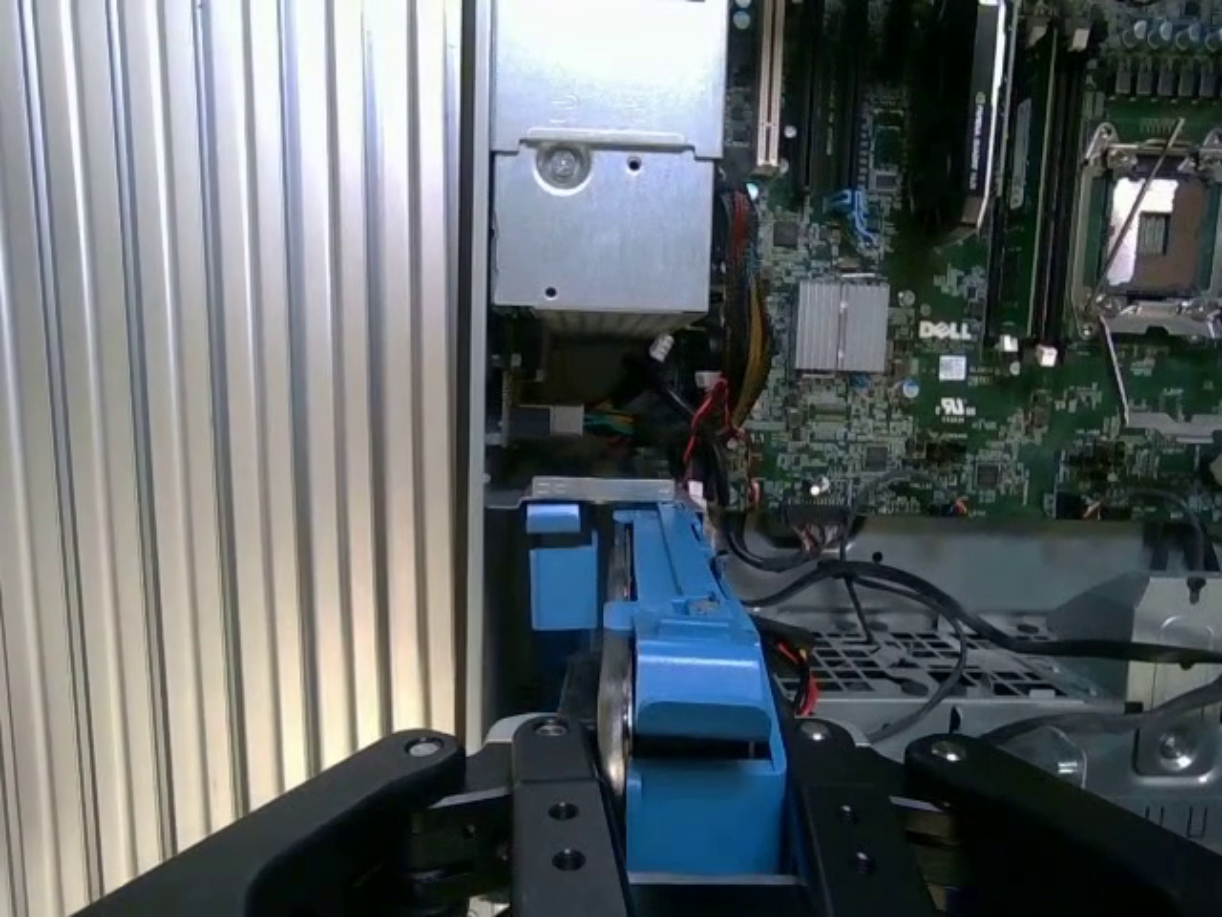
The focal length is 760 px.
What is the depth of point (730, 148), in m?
0.35
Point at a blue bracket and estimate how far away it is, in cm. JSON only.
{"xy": [701, 807], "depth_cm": 10.5}
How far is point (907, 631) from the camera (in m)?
0.39
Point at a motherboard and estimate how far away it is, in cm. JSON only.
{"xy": [1024, 354], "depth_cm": 35.5}
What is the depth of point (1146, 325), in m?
0.36
